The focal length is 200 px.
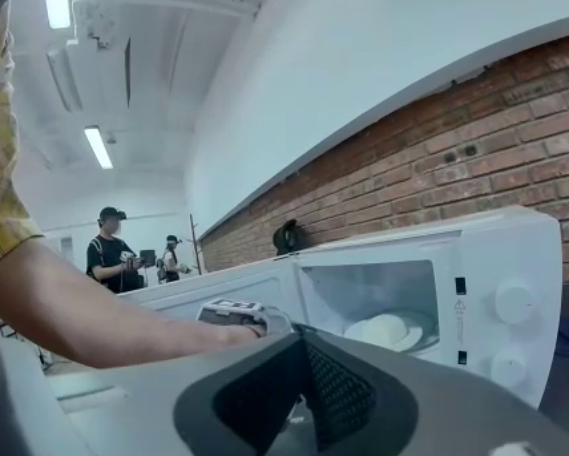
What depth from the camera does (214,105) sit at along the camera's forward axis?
2046mm

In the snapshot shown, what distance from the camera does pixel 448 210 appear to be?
1.784 ft

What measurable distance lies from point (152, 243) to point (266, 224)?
362.8cm

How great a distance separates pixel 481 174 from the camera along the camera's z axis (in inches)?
17.32

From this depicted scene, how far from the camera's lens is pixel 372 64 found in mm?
557

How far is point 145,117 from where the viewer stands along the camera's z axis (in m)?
2.558

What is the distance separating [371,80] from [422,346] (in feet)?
2.613

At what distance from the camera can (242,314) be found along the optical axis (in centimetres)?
22.3

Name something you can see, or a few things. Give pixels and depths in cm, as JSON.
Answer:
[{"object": "dish", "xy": [388, 331], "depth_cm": 31.1}]

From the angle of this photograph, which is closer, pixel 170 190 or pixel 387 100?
pixel 387 100

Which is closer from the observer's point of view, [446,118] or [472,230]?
[472,230]

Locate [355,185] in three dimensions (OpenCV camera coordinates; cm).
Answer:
(31.8, -19.5, 86.1)

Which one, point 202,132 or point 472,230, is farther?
point 202,132

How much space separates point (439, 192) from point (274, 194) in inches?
42.20

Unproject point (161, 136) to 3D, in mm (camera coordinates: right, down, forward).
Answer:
(-2147, -1581, 3103)

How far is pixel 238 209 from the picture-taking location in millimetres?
1871

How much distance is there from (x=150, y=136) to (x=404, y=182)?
3.903 meters

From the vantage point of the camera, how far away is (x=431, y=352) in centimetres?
24.5
